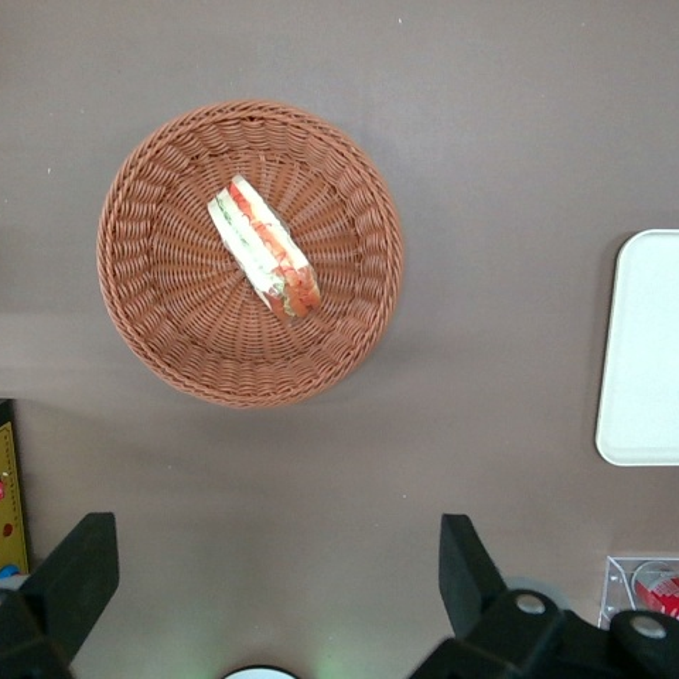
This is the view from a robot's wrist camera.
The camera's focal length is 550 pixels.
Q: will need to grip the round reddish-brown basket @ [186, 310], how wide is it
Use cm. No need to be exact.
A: 29cm
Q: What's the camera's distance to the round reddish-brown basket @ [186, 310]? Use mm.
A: 582mm
